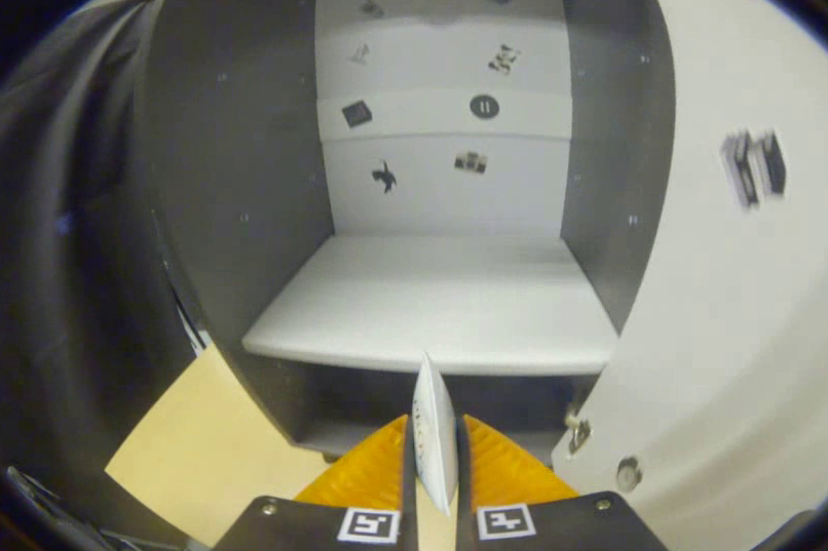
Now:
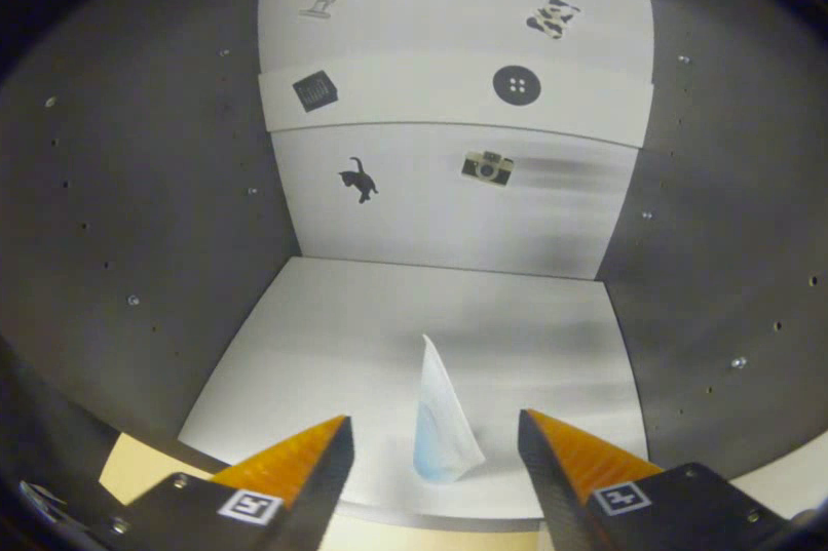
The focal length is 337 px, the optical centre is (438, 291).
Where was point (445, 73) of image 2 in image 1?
[440, 102]
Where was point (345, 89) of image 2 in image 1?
[377, 113]
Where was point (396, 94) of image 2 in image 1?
[409, 117]
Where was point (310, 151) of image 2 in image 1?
[352, 156]
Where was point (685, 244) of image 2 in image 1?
[598, 181]
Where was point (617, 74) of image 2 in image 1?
[547, 93]
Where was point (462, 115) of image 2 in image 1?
[451, 128]
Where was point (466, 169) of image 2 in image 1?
[457, 165]
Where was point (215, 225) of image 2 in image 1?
[289, 191]
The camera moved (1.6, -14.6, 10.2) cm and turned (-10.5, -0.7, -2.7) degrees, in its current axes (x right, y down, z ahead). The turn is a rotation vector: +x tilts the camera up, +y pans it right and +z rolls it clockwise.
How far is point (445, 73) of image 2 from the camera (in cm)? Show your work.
Same point in image 1: (440, 102)
Lens distortion: too large to triangulate
Depth by eye ~ 21.6 cm
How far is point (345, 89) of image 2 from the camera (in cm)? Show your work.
Same point in image 1: (377, 113)
Lens distortion: too large to triangulate
Depth by eye ~ 23.2 cm
